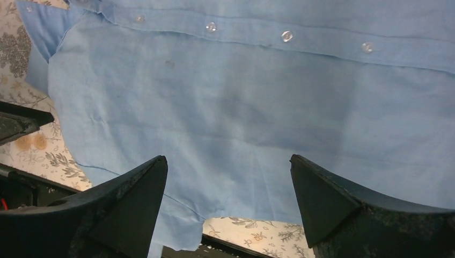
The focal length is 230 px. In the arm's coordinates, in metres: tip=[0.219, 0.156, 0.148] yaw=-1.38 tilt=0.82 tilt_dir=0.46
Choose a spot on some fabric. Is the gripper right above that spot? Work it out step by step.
Fabric: pixel (226, 85)
Spot straight below the gripper: (261, 136)
Gap right in the picture ≈ -0.044 m
Gap up in the picture ≈ 0.062 m
Picture right, in the arm's axes = (cos(yaw), sin(yaw)) = (cos(-1.38), sin(-1.38)) = (0.190, -0.982)
Picture up, in the arm's axes = (-sin(yaw), cos(yaw)) = (0.982, 0.190)
Move = gap right × picture right + gap up × picture up = -0.044 × (0.190, -0.982) + 0.062 × (0.982, 0.190) = (0.053, 0.055) m
New position = tip + move = (0.219, 0.156) + (0.053, 0.055) = (0.272, 0.211) m
Distance to move = √(0.053² + 0.055²) = 0.076 m
Lined up (within 0.02 m)? 0.076 ≥ 0.02, so no
